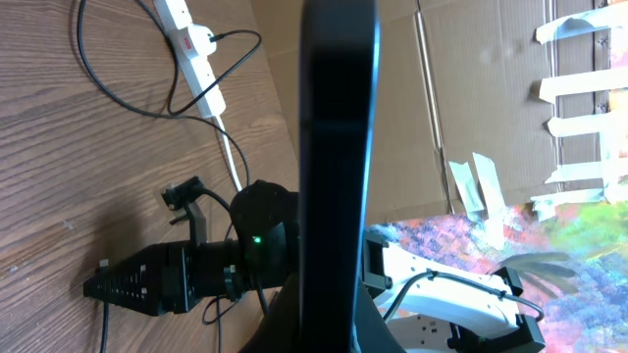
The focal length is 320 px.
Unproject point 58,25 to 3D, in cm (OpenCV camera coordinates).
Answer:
(-28.6, -17.0, 35.2)

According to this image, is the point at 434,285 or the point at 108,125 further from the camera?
the point at 108,125

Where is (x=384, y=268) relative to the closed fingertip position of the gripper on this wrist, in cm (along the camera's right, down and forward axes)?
(7.5, 6.4, 24.5)

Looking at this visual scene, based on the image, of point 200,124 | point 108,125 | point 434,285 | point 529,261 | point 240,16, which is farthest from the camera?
point 529,261

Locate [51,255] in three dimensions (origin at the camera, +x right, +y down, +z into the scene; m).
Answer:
(-0.252, 0.075, 0.303)

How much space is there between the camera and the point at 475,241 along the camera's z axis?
1019 millimetres

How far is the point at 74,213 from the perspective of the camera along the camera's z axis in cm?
33.0

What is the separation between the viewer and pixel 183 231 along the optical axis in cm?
48.0

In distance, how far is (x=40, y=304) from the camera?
28.6 cm

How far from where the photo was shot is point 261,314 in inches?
25.63

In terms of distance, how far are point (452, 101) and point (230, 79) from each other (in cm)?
60.3

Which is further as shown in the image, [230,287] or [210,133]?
[210,133]

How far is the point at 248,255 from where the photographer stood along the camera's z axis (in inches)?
11.72

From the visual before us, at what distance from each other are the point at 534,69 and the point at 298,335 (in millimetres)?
1021

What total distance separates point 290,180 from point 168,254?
2.149 ft

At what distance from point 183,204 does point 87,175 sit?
0.117 m

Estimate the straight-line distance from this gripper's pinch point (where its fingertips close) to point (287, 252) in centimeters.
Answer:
20.8

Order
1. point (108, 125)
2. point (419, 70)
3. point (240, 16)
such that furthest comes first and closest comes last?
point (419, 70), point (240, 16), point (108, 125)

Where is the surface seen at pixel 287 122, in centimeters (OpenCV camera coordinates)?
(-8.4, -17.3, 100.5)

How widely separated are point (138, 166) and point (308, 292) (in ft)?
1.416

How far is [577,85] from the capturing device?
836mm

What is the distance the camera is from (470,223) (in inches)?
39.34

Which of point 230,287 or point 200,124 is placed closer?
point 230,287

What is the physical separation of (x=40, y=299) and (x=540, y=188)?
1.126 meters

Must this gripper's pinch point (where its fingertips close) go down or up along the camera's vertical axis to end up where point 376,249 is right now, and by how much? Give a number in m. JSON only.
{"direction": "down", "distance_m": 0.046}

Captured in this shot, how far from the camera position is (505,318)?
371 mm

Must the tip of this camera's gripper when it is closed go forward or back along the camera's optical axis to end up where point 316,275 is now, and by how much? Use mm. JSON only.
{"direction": "back", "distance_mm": 37}
